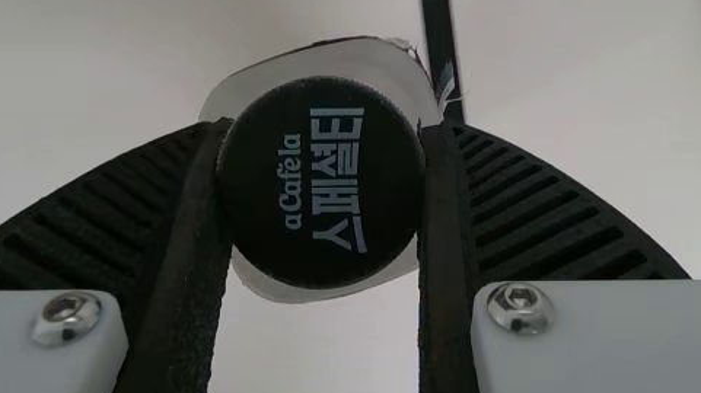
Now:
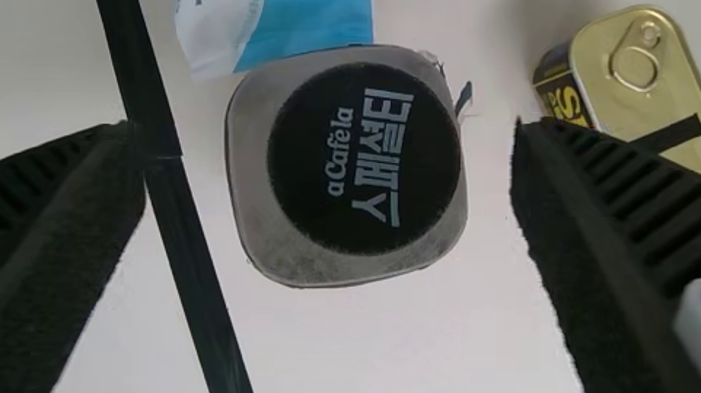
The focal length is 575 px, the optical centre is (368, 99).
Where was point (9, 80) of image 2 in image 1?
out of view
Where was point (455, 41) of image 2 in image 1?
out of view
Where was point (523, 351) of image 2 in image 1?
[684, 208]
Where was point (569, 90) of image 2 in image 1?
out of view
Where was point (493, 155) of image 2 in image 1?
[686, 52]
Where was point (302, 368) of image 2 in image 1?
hidden
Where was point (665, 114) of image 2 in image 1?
out of view
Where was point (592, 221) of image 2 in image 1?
on the gripper
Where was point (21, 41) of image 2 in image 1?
out of view
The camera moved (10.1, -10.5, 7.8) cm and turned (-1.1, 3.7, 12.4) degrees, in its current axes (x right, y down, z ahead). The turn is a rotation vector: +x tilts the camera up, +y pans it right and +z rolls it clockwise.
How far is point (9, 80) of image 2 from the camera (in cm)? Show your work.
Match in image 1: out of view, so can't triangulate
Estimated depth ≈ 26.7 cm
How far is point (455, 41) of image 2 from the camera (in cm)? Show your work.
Match in image 1: out of view, so can't triangulate
Estimated depth ≈ 29.5 cm
